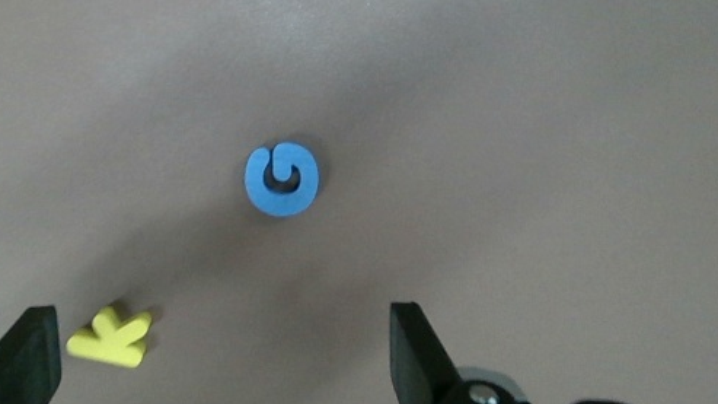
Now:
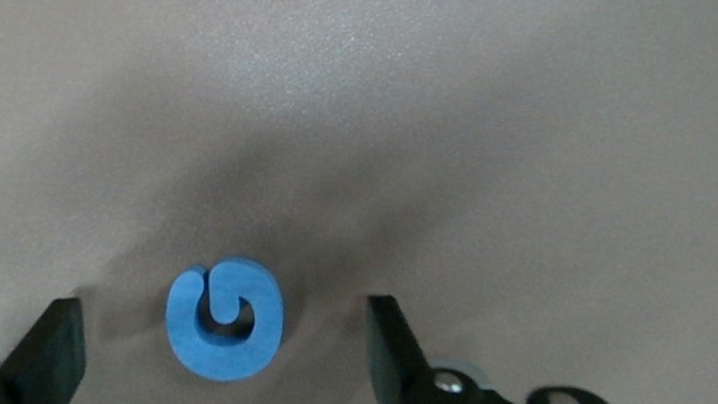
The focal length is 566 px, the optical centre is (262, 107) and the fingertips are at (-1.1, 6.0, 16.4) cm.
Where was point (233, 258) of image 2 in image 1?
[288, 142]
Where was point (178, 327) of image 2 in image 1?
[252, 183]
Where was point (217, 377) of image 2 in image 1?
[276, 213]
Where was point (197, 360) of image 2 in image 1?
[264, 203]
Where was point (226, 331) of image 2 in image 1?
[282, 186]
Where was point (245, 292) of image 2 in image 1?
[296, 162]
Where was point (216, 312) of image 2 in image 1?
[276, 174]
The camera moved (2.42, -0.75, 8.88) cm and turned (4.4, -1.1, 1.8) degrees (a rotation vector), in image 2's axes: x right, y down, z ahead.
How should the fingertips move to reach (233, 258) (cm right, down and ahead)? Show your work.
In image 1: (288, 142)
Lens distortion: small
Corrected for the turn = (288, 142) rotated by (-4.4, 1.1, -1.8) degrees = (301, 185)
Disparity in y = 185 - 258 = -73 px
Pixels from centre = 185 - 107 = 78 px
Depth = (focal length * move down - pixels from centre * move ahead) / disparity = (566 * (-0.75) - 78 * 8.88) / (-73) = (-424.5 - 692.64) / (-73) = -1117.14 / (-73) = 15.3 cm
Right of the camera = (x - centre x) * depth / focal length = (233 - 262) * 15.3 / 566 = -0.8 cm
Down from the camera = (y - centre y) * depth / focal length = (258 - 107) * 15.3 / 566 = 4.1 cm
From the fingertips = (right, down, depth) - fingertips = (-0.8, 4.1, 15.3) - (-1.1, 6.0, 16.4) = (0.3, -1.9, -1.1) cm
Between the fingers? no
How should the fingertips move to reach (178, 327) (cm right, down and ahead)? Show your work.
In image 1: (252, 183)
Lens distortion: small
Corrected for the turn = (252, 183) rotated by (-4.4, 1.1, -1.8) degrees = (266, 228)
Disparity in y = 228 - 327 = -99 px
Pixels from centre = 228 - 107 = 121 px
Depth = (focal length * move down - pixels from centre * move ahead) / disparity = (566 * (-0.75) - 121 * 8.88) / (-99) = (-424.5 - 1074.48) / (-99) = -1498.98 / (-99) = 15.1 cm
Right of the camera = (x - centre x) * depth / focal length = (178 - 262) * 15.1 / 566 = -2.2 cm
Down from the camera = (y - centre y) * depth / focal length = (327 - 107) * 15.1 / 566 = 5.9 cm
From the fingertips = (right, down, depth) - fingertips = (-2.2, 5.9, 15.1) - (-1.1, 6.0, 16.4) = (-1.1, -0.1, -1.3) cm
Between the fingers? yes
